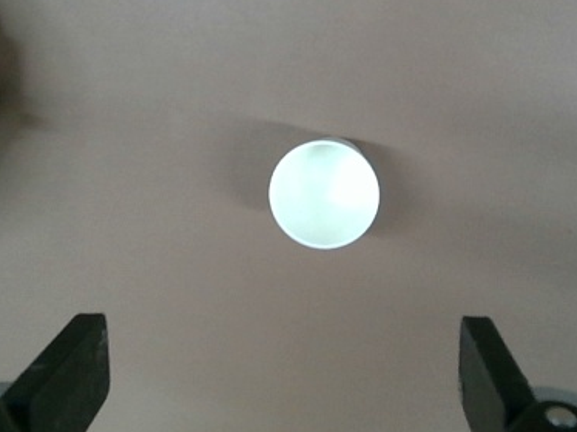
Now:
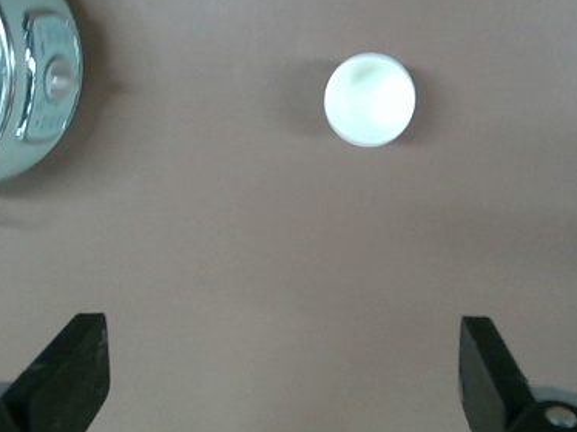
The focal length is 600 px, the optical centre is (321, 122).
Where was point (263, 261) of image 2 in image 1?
[182, 342]
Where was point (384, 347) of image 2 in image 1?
out of view
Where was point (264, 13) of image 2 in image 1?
[215, 57]
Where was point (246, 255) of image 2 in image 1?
[163, 332]
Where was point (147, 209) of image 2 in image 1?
[53, 265]
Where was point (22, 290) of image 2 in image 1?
out of view
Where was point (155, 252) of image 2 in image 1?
[57, 315]
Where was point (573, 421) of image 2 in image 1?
on the gripper
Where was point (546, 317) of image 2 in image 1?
out of view
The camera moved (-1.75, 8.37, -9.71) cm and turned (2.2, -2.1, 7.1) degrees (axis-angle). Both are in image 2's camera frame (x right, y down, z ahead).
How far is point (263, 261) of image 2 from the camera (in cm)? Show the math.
In image 1: (182, 342)
Lens distortion: small
Corrected for the turn = (182, 342) rotated by (-2.2, 2.1, -7.1) degrees = (233, 381)
Shift in y = 381 - 261 = 120 px
Pixels from centre = 381 - 122 = 259 px
Depth = (focal length · move down - pixels from centre · move ahead) / shift = (600 · 8.37 - 259 · (-9.71)) / 120 = (5022 - (-2514.89)) / 120 = 7536.89 / 120 = 62.8 cm
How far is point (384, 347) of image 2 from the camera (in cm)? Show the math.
In image 1: out of view, so can't triangulate
Depth by eye ≈ 62.5 cm
